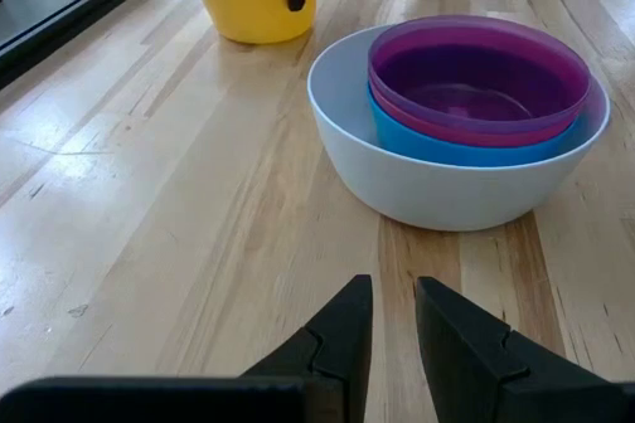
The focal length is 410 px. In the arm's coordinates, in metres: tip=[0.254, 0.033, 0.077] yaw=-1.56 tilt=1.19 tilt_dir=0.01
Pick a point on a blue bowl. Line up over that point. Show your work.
Blue bowl: at (405, 142)
Where the gripper would land: (386, 421)
Gap right in the picture ≈ 0.011 m
Gap up in the picture ≈ 0.112 m
Picture right, in the arm's axes = (cos(yaw), sin(yaw)) = (cos(-1.56), sin(-1.56)) = (0.011, -1.000)
Picture up, in the arm's axes = (-sin(yaw), cos(yaw)) = (1.000, 0.011)
Move = gap right × picture right + gap up × picture up = 0.011 × (0.011, -1.000) + 0.112 × (1.000, 0.011) = (0.112, -0.010) m
Target = tip + move = (0.254, 0.033) + (0.112, -0.010) = (0.366, 0.023) m
Distance to move = √(0.112² + (-0.010)²) = 0.112 m
Lined up before moving (within 0.02 m)? 0.112 ≥ 0.02, so no
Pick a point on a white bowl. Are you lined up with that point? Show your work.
White bowl: at (434, 195)
Where the gripper would land: (386, 421)
Gap right in the picture ≈ 0.024 m
Gap up in the picture ≈ 0.084 m
Picture right, in the arm's axes = (cos(yaw), sin(yaw)) = (cos(-1.56), sin(-1.56)) = (0.011, -1.000)
Picture up, in the arm's axes = (-sin(yaw), cos(yaw)) = (1.000, 0.011)
Move = gap right × picture right + gap up × picture up = 0.024 × (0.011, -1.000) + 0.084 × (1.000, 0.011) = (0.084, -0.023) m
Target = tip + move = (0.254, 0.033) + (0.084, -0.023) = (0.338, 0.010) m
Distance to move = √(0.084² + (-0.023)²) = 0.087 m
Lined up (within 0.02 m)? 0.087 ≥ 0.02, so no
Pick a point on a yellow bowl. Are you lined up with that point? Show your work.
Yellow bowl: at (251, 20)
Where the gripper would land: (386, 421)
Gap right in the picture ≈ -0.111 m
Gap up in the picture ≈ 0.337 m
Picture right, in the arm's axes = (cos(yaw), sin(yaw)) = (cos(-1.56), sin(-1.56)) = (0.011, -1.000)
Picture up, in the arm's axes = (-sin(yaw), cos(yaw)) = (1.000, 0.011)
Move = gap right × picture right + gap up × picture up = -0.111 × (0.011, -1.000) + 0.337 × (1.000, 0.011) = (0.336, 0.115) m
Target = tip + move = (0.254, 0.033) + (0.336, 0.115) = (0.590, 0.148) m
Distance to move = √(0.336² + 0.115²) = 0.355 m
Lined up (within 0.02 m)? 0.355 ≥ 0.02, so no
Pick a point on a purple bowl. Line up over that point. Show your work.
Purple bowl: at (473, 71)
Where the gripper would land: (386, 421)
Gap right in the picture ≈ 0.065 m
Gap up in the picture ≈ 0.210 m
Picture right, in the arm's axes = (cos(yaw), sin(yaw)) = (cos(-1.56), sin(-1.56)) = (0.011, -1.000)
Picture up, in the arm's axes = (-sin(yaw), cos(yaw)) = (1.000, 0.011)
Move = gap right × picture right + gap up × picture up = 0.065 × (0.011, -1.000) + 0.210 × (1.000, 0.011) = (0.211, -0.063) m
Target = tip + move = (0.254, 0.033) + (0.211, -0.063) = (0.465, -0.030) m
Distance to move = √(0.211² + (-0.063)²) = 0.220 m
Lined up before moving (within 0.02 m)? 0.220 ≥ 0.02, so no
